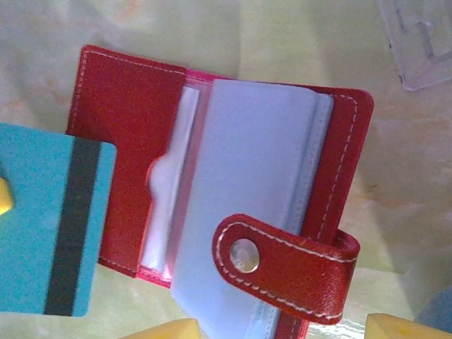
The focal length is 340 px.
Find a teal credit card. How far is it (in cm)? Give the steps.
Location: (51, 221)
Edge pixels: (46, 314), (58, 133)
Apparent size = sqrt((58 - 46)^2 + (314 - 133)^2) = 181 px
Actual size ≈ 8.5 cm
Depth = focal length * actual size / apparent size = 340 * 8.5 / 181 = 16.0 cm
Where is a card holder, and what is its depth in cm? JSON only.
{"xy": [120, 107], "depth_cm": 16.1}
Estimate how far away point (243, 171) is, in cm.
11.2
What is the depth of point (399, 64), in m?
0.127
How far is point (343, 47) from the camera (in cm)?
13.3
